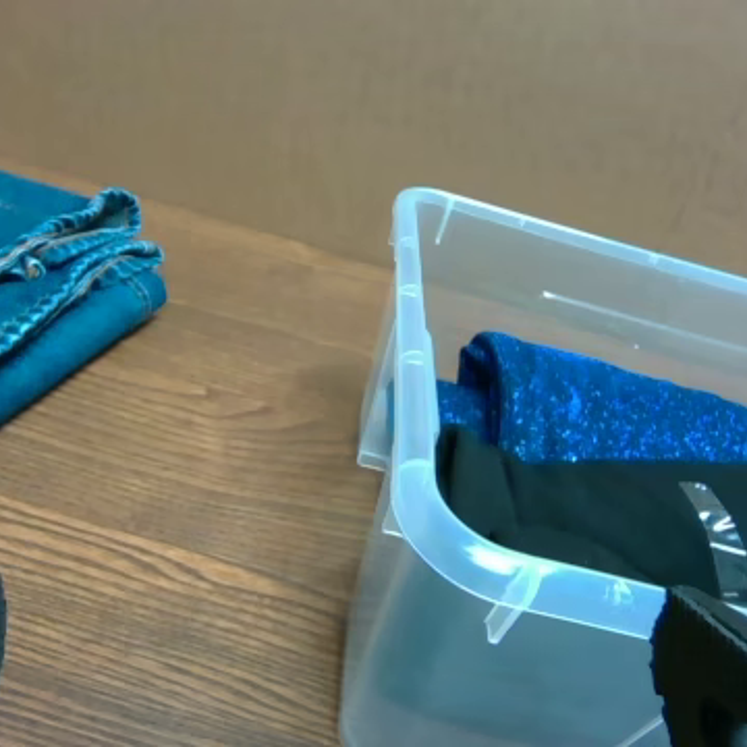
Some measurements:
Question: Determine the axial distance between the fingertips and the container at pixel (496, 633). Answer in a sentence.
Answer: The along-axis distance from the fingertips to the container at pixel (496, 633) works out to 2.0 in.

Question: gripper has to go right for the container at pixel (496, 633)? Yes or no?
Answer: Yes

